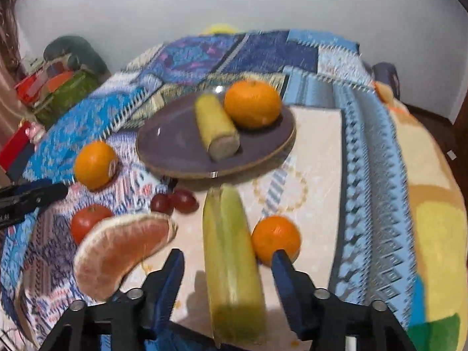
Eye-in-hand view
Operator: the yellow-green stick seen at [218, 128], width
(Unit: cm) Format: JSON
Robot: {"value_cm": 3.6}
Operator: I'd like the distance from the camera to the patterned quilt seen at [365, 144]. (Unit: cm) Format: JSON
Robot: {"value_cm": 19.5}
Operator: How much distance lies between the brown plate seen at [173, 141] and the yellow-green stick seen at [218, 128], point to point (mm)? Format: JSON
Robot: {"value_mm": 74}
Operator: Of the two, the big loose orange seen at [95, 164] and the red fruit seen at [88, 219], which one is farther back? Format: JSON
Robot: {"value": "big loose orange"}
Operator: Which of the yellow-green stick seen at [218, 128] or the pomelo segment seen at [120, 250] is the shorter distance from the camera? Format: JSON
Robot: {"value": "pomelo segment"}
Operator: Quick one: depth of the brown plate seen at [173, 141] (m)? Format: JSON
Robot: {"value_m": 0.236}
